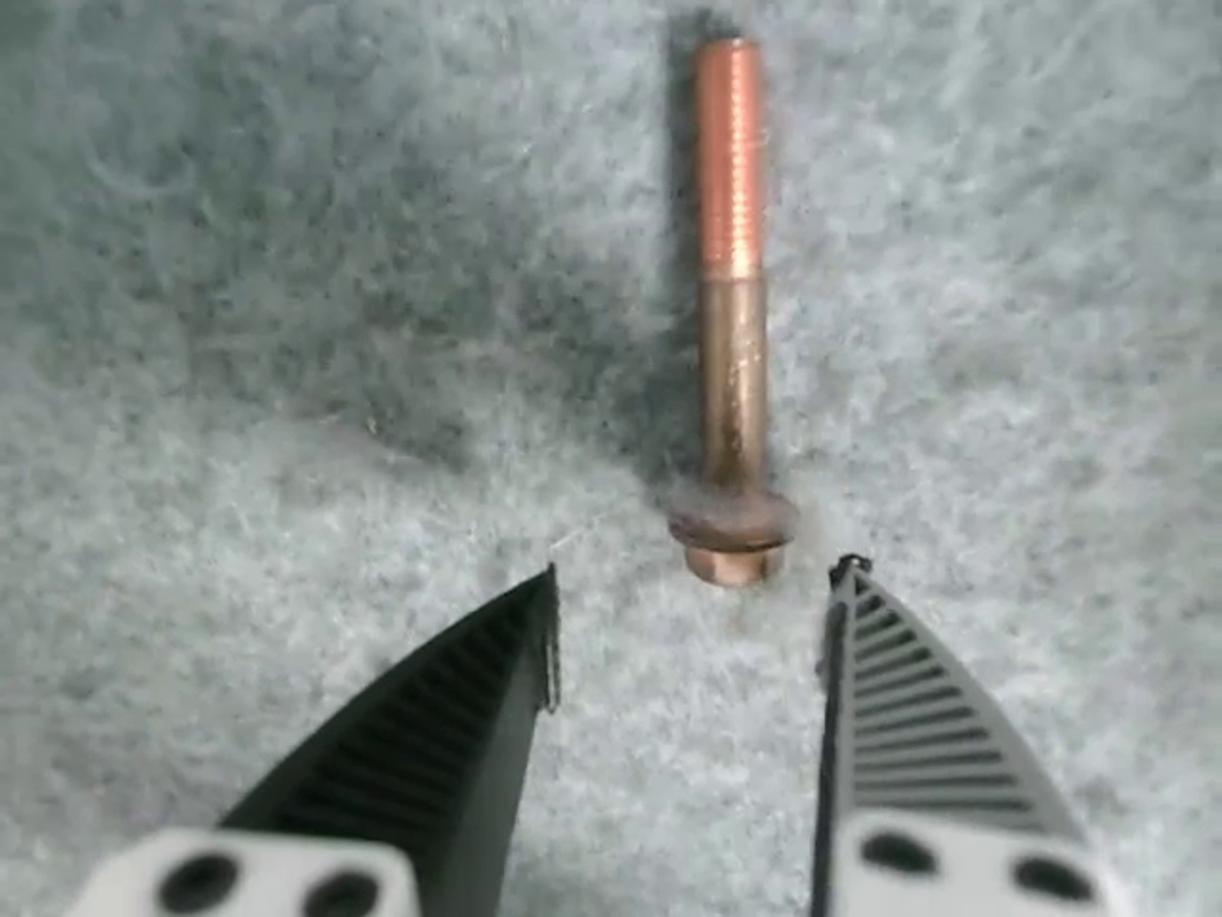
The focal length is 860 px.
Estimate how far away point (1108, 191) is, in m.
0.12
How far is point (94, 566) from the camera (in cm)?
15.4
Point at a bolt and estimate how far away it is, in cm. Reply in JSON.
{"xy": [734, 304], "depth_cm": 12.1}
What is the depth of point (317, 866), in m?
0.07
